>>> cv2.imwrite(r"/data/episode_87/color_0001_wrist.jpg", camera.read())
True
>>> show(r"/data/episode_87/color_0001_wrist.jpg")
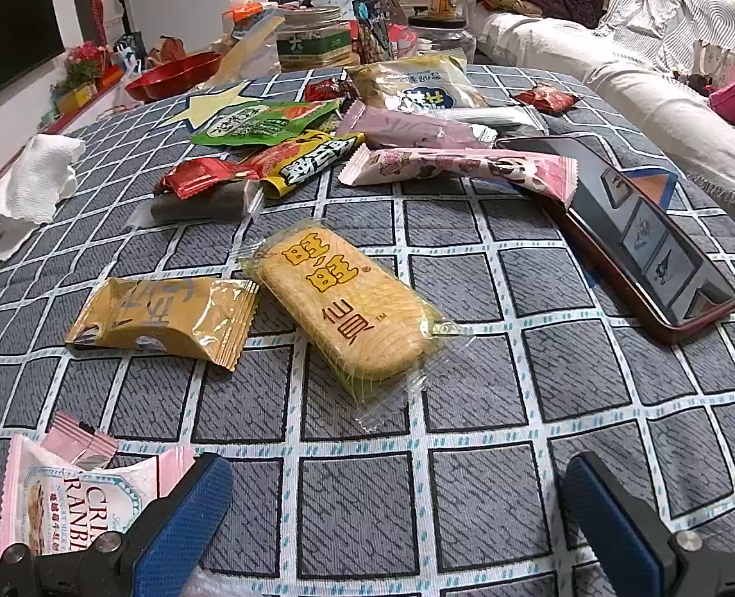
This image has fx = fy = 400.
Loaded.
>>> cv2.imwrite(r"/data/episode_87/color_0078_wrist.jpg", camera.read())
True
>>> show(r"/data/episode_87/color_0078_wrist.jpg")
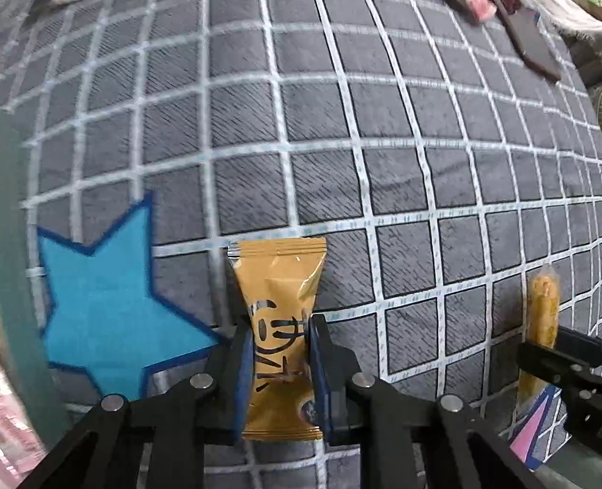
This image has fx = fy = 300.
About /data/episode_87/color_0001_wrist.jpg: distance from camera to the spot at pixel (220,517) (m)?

0.098 m

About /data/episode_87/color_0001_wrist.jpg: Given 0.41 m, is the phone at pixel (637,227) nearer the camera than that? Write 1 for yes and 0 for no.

1

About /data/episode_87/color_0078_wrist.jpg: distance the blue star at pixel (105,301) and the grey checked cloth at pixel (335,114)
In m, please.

0.156 m

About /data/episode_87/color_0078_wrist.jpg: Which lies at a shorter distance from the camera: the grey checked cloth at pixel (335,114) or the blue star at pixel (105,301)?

the blue star

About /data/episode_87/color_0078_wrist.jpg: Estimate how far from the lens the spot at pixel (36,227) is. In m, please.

0.119 m

